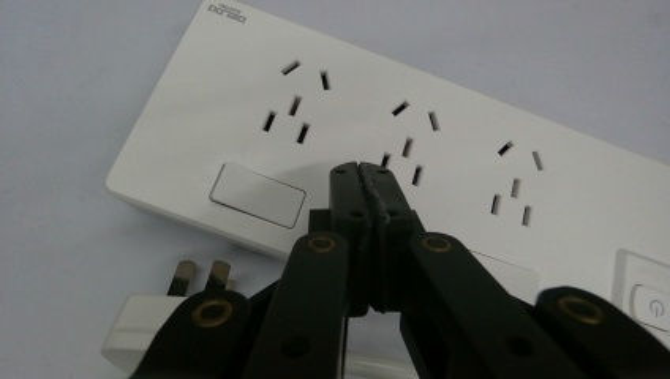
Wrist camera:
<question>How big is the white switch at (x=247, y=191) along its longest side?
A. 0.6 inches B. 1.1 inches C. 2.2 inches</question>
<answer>B</answer>
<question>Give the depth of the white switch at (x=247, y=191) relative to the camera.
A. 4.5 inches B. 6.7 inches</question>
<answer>A</answer>
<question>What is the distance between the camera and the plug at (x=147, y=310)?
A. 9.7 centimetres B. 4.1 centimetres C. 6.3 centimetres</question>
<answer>A</answer>
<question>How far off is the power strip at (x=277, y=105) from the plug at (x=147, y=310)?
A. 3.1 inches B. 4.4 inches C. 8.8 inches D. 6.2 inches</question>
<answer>A</answer>
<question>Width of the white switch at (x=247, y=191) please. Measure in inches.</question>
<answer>0.5 inches</answer>
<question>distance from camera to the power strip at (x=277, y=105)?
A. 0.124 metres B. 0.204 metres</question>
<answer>A</answer>
